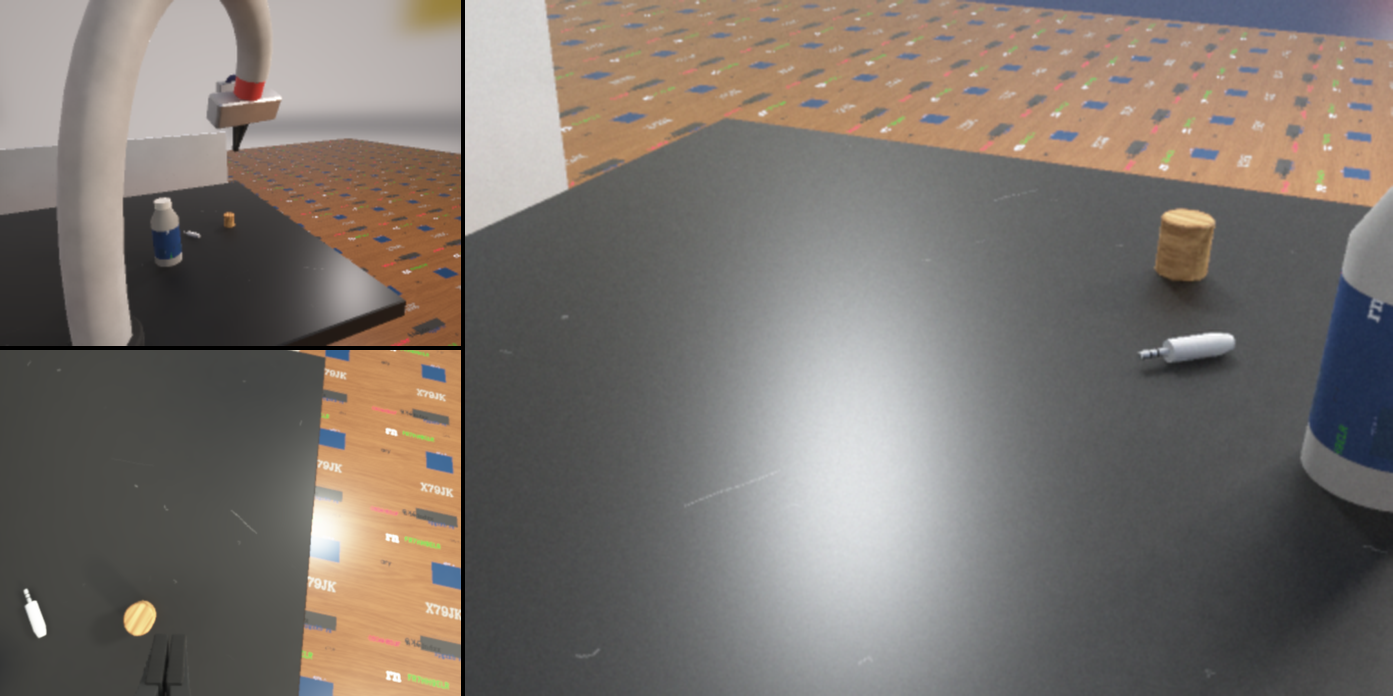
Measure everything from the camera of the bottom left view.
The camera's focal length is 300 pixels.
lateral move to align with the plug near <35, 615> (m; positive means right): -0.136
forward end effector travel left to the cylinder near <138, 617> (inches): 5.1
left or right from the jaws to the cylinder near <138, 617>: left
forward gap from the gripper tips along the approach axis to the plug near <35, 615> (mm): 140
